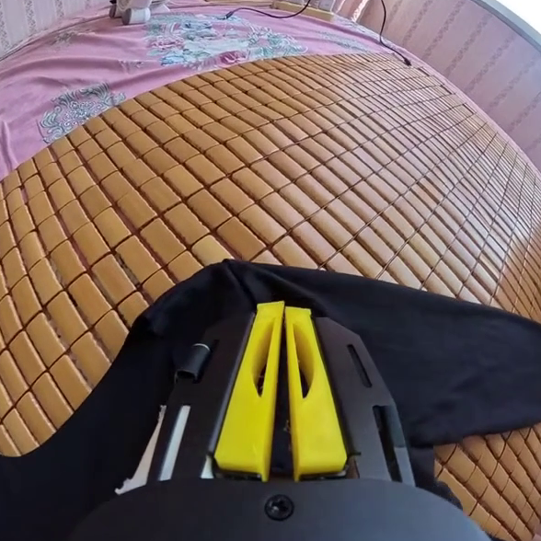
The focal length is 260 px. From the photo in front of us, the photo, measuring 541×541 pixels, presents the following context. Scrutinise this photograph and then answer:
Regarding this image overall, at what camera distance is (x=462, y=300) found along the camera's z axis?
23.5 cm

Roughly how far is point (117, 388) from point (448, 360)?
28.5cm

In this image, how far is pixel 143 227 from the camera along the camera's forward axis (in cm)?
22.9

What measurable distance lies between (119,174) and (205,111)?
0.146m

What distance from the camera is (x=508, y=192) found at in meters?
0.382

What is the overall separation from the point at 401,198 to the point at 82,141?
41.7 centimetres

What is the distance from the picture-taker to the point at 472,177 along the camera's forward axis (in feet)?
1.194

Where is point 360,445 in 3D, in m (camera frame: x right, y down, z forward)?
(0.024, 0.047, 0.057)

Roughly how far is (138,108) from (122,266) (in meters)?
0.250

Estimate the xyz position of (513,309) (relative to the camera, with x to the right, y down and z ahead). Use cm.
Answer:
(34.2, 4.3, 26.2)

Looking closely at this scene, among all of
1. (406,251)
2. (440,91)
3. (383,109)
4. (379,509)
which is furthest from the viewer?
(440,91)

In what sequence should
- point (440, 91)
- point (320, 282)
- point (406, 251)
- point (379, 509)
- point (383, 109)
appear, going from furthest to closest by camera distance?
point (440, 91), point (383, 109), point (406, 251), point (320, 282), point (379, 509)

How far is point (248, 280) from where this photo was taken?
209mm

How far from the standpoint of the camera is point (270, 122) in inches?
12.53

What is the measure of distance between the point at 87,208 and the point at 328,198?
0.834 feet

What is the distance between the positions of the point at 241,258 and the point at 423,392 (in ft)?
0.654

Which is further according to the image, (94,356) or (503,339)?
(503,339)

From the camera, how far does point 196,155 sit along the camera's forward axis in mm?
273

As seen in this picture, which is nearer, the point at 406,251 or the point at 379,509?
the point at 379,509

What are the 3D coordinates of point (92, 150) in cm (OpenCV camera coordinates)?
(-22.0, -15.4, 26.4)

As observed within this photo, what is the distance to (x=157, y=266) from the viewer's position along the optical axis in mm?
215

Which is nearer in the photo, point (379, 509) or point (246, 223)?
point (379, 509)

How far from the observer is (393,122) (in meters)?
0.375
